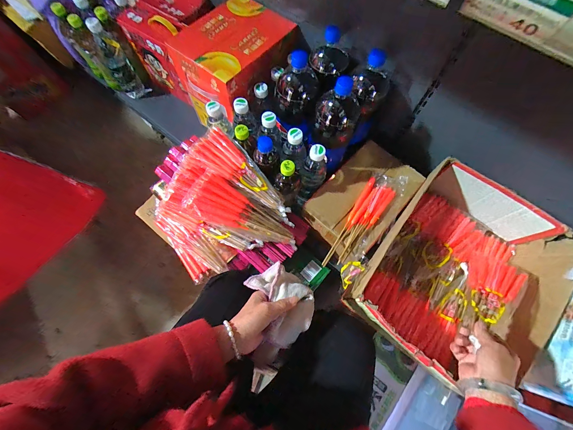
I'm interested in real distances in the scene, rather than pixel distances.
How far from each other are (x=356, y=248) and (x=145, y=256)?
2.648ft

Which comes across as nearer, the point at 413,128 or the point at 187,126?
the point at 413,128

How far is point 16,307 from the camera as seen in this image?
2.380ft

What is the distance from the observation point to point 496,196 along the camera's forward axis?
597mm

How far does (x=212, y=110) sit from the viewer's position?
22.84 inches

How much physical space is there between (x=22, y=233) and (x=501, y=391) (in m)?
1.003

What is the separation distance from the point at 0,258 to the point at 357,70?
995 millimetres

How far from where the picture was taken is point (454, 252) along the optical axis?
2.106 ft

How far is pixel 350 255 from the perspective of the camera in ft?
1.787

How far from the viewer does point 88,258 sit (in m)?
0.809

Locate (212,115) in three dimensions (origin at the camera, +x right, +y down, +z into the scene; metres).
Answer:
(-0.176, -0.236, 0.584)

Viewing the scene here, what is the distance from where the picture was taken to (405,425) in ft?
2.251

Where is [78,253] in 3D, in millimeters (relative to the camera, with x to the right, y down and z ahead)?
(-657, 121, 781)

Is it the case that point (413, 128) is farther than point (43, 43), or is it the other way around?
point (43, 43)

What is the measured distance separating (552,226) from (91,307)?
1364 mm

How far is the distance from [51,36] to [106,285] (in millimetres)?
905

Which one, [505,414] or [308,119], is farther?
[308,119]

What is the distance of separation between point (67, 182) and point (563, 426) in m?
1.129

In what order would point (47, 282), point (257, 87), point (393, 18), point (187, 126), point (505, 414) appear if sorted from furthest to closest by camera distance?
point (187, 126) > point (47, 282) > point (257, 87) > point (393, 18) > point (505, 414)

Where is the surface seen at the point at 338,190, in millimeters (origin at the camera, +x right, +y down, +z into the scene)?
(129, -59, 607)

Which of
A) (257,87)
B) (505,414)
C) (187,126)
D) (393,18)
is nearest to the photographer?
(505,414)

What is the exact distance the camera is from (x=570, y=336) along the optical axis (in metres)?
0.442

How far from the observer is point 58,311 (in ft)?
2.696
